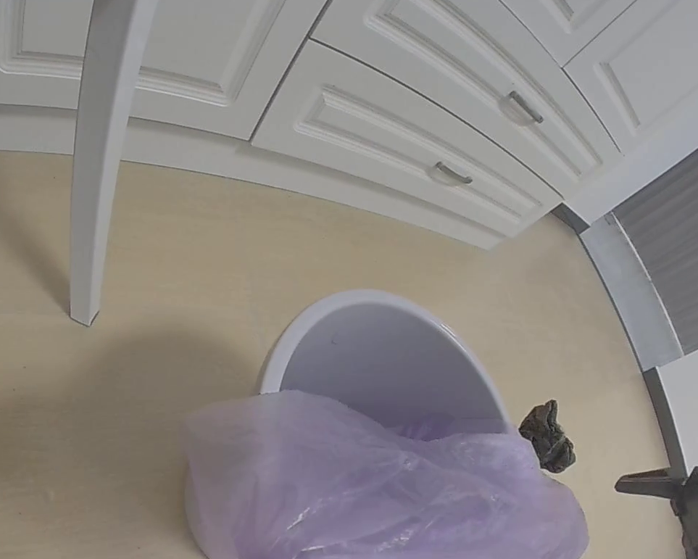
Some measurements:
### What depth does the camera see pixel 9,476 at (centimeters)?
21.2 centimeters

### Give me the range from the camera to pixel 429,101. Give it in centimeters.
60.8 centimeters

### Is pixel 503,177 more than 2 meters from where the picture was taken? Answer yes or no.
no

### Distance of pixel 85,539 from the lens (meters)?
0.224 meters

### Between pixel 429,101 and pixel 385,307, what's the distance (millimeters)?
468 millimeters

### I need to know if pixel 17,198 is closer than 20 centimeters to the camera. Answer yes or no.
no

